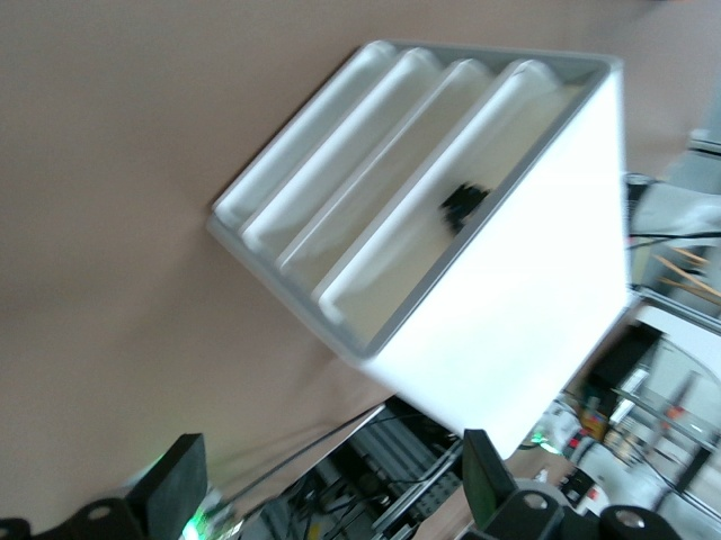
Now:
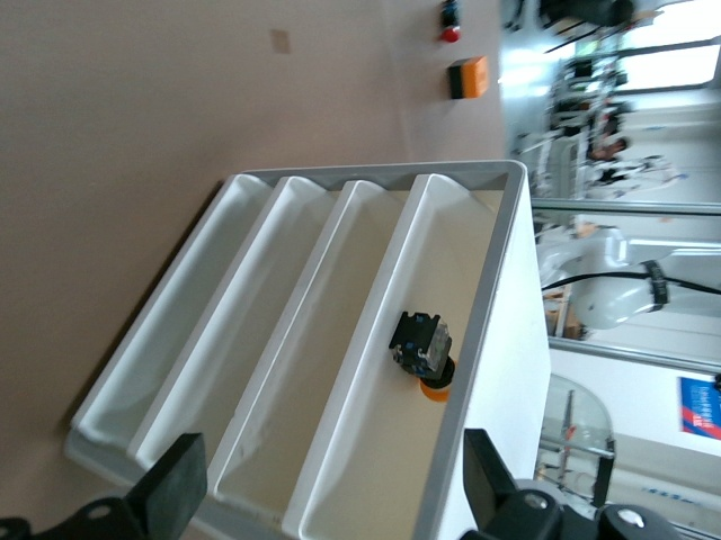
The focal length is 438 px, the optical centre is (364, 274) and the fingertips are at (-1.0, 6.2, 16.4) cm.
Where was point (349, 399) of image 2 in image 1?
[386, 227]
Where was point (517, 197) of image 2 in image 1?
[591, 93]
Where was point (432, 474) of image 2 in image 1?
[416, 289]
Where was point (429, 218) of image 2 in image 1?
[517, 105]
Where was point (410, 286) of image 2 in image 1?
[475, 162]
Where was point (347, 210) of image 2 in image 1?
[447, 85]
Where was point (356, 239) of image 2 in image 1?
[447, 113]
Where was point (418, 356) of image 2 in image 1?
[460, 219]
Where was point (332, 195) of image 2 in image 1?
[443, 70]
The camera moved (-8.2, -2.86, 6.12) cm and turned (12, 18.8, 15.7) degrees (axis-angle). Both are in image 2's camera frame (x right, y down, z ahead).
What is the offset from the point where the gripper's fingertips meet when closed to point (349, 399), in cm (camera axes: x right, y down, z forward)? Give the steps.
In image 1: (386, 227)
Lens distortion: small
Without the rotation = (386, 227) rotated by (-12, -18.8, -15.7) degrees = (239, 335)
Shift in x = 239 - 349 = -110 px
Pixels from centre = 239 - 364 = -125 px
Depth = (focal length * move right - pixels from centre * move ahead) / shift = (438 * (-8.2) - (-125) * 6.12) / (-110) = (-3591.6 - (-765)) / (-110) = -2826.6 / (-110) = 25.7 cm
Right of the camera = (x - centre x) * depth / focal length = (349 - 364) * 25.7 / 438 = -0.9 cm
Down from the camera = (y - centre y) * depth / focal length = (399 - 274) * 25.7 / 438 = 7.3 cm
From the fingertips = (right, down, depth) - fingertips = (-0.9, 7.3, 25.7) - (-1.0, 6.2, 16.4) = (0.1, 1.1, 9.3) cm
Between the fingers? no
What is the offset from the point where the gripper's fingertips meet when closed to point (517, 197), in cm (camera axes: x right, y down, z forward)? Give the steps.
In image 1: (591, 93)
Lens distortion: small
Without the rotation = (591, 93) rotated by (-12, -18.8, -15.7) degrees = (387, 176)
Shift in x = 387 - 517 = -130 px
Pixels from centre = 387 - 364 = 23 px
Depth = (focal length * move right - pixels from centre * move ahead) / shift = (438 * (-8.2) - 23 * 6.12) / (-130) = (-3591.6 - 140.76) / (-130) = -3732.36 / (-130) = 28.7 cm
Right of the camera = (x - centre x) * depth / focal length = (517 - 364) * 28.7 / 438 = 10.0 cm
Down from the camera = (y - centre y) * depth / focal length = (197 - 274) * 28.7 / 438 = -5.0 cm
From the fingertips = (right, down, depth) - fingertips = (10.0, -5.0, 28.7) - (-1.0, 6.2, 16.4) = (11.0, -11.2, 12.3) cm
Between the fingers? no
